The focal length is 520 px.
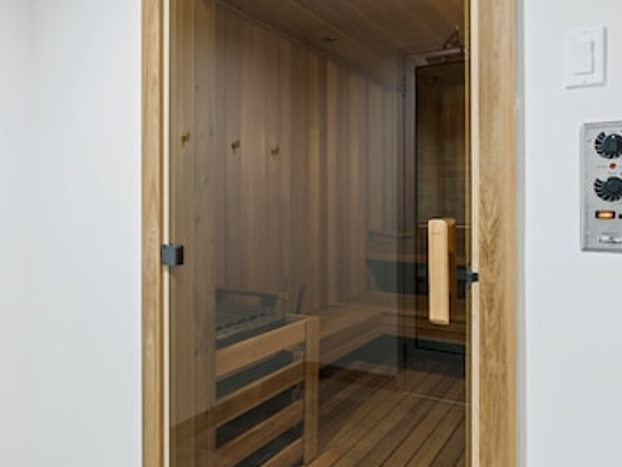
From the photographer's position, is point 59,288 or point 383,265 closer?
point 383,265

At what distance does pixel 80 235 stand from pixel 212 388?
0.75m

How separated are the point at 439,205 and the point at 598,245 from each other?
408 mm

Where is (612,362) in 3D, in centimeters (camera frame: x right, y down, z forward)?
(63, 27, 107)

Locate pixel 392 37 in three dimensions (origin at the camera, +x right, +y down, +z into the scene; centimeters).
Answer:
(24, -56, 148)

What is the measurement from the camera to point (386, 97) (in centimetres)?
153

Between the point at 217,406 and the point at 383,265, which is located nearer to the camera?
the point at 383,265

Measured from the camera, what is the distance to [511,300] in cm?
115

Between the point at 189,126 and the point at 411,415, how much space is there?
115cm

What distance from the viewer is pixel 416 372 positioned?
148 centimetres

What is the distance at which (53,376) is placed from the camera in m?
2.05

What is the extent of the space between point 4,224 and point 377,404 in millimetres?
1532

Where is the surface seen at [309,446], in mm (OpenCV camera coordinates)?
(-3, 724, 1771)

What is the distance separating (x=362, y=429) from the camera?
1.64 m

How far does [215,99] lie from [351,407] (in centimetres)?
112

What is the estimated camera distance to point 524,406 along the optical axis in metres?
1.17

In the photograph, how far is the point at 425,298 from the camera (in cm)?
142

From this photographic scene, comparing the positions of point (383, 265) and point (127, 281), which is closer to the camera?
point (383, 265)

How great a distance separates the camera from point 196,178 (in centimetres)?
176

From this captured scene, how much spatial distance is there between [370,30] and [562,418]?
115 cm

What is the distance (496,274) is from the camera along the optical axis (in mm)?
1156
